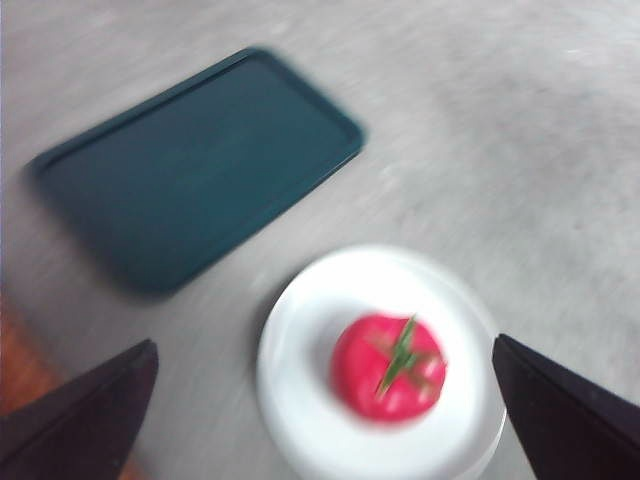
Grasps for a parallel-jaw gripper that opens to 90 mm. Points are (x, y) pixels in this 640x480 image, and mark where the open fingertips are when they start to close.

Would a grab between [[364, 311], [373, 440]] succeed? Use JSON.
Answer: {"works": true}

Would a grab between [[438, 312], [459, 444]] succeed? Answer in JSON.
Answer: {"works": false, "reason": "slips"}

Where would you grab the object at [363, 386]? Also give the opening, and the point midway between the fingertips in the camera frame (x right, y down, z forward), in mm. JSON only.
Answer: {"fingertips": [[345, 316], [424, 430]], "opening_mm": 90, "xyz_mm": [38, 89, 309]}

